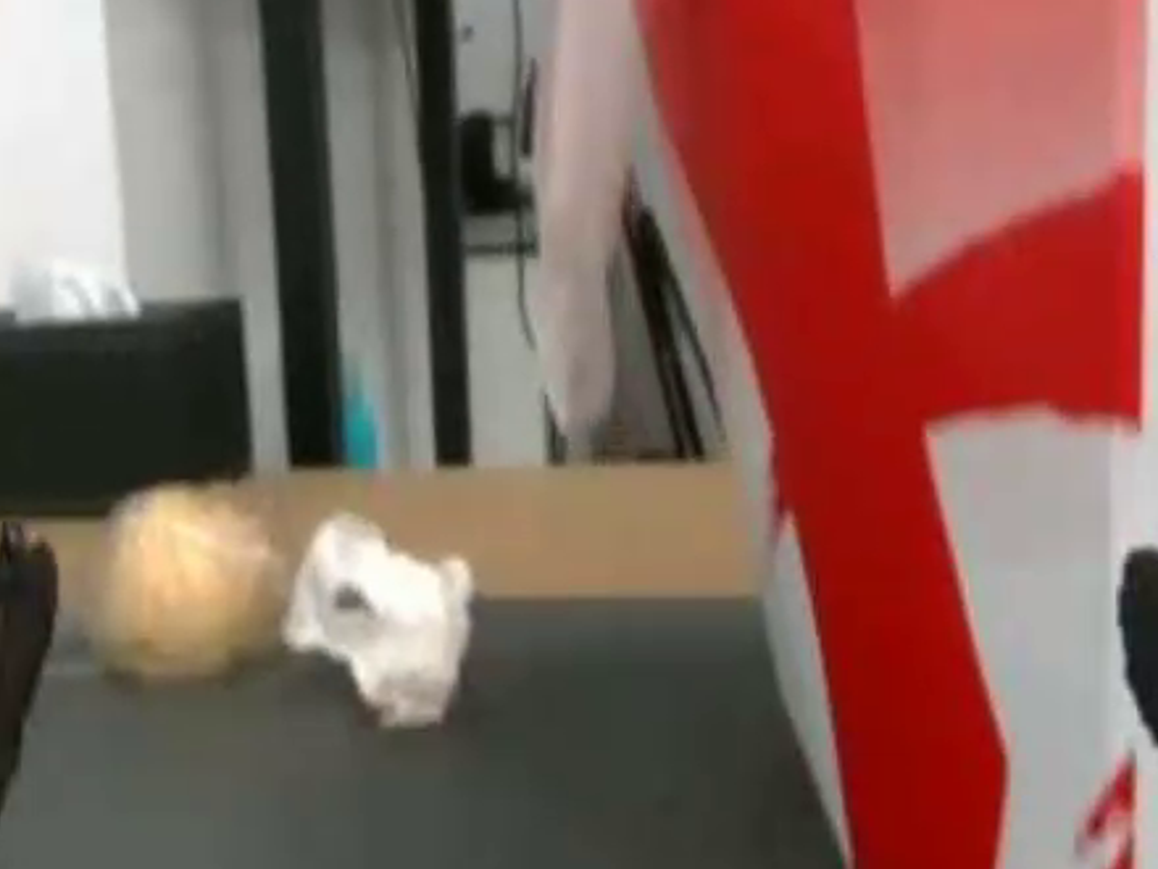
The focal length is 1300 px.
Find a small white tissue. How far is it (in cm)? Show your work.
Position in the image: (375, 606)
Edges: (292, 590), (461, 657)
Size in pixels = √((461 − 292)² + (657 − 590)²) = 182 px
Real size ≈ 7.2 cm
Depth = focal length × real size / size in pixels = 1300 × 7.2 / 182 = 51.4 cm
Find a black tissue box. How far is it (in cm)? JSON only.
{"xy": [85, 409], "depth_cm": 84.1}
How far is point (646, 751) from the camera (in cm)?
47.1
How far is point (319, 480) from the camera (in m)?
0.907
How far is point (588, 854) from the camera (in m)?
0.408
